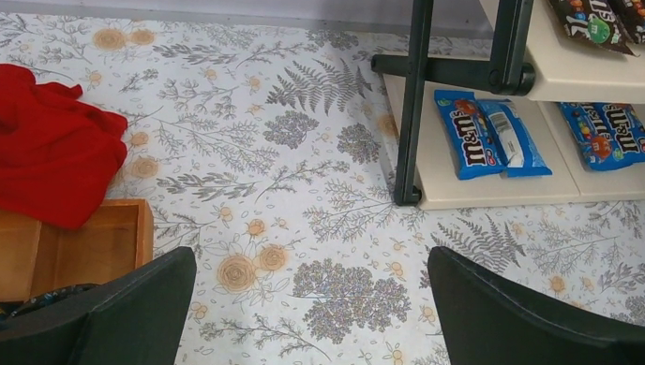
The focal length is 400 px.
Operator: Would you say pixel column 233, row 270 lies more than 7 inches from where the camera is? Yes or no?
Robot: Yes.
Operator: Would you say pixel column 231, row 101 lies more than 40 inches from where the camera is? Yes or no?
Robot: No.
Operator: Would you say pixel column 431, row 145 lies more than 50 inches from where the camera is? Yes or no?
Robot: No.
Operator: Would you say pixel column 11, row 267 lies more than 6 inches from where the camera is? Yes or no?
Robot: Yes.
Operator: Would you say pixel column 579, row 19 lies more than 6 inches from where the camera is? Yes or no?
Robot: Yes.
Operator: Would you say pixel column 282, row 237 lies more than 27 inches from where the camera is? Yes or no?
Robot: No.
